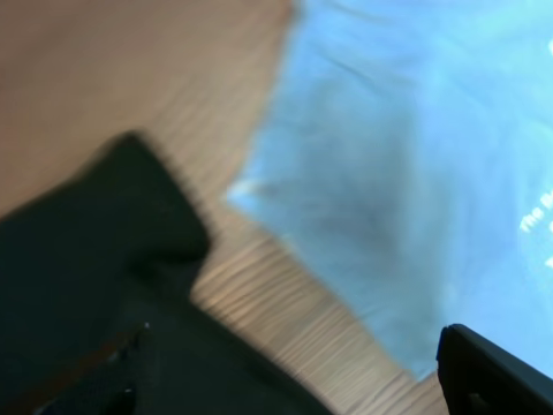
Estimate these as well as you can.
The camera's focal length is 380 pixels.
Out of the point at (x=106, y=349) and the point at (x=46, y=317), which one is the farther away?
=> The point at (x=46, y=317).
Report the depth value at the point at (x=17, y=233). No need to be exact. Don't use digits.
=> Thirty centimetres.
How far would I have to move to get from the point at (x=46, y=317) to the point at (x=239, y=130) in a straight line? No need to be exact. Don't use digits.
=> Twenty-two centimetres.
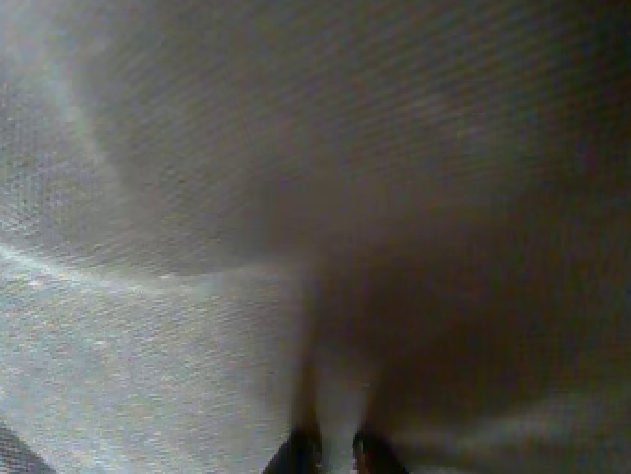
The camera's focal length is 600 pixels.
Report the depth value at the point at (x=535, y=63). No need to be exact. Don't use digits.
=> Seven centimetres.
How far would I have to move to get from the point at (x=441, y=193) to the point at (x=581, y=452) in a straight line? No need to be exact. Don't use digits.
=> Five centimetres.
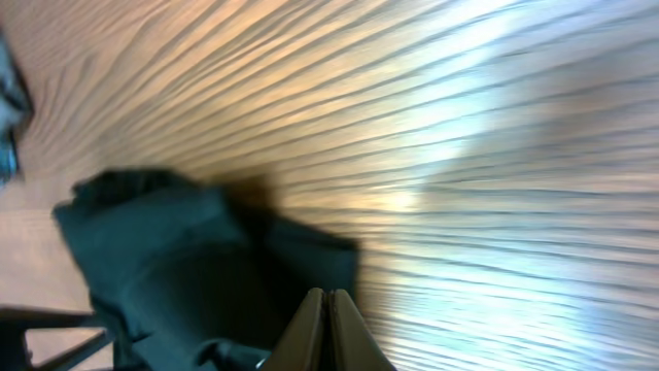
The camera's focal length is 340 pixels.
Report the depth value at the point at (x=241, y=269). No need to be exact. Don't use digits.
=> Seventeen centimetres.
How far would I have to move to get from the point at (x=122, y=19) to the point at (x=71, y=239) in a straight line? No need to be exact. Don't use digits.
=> Fifteen centimetres.
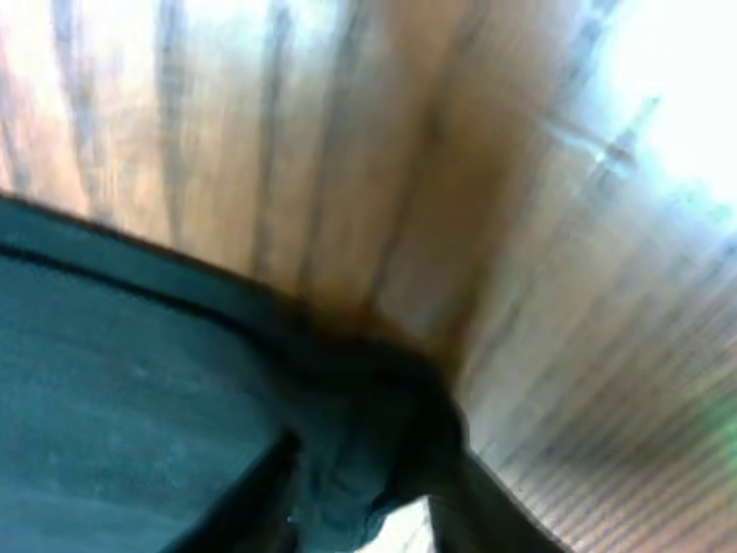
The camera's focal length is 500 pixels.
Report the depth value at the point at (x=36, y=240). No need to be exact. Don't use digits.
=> Seven centimetres.
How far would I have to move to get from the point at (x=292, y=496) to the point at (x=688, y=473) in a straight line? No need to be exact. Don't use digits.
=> Seven centimetres.
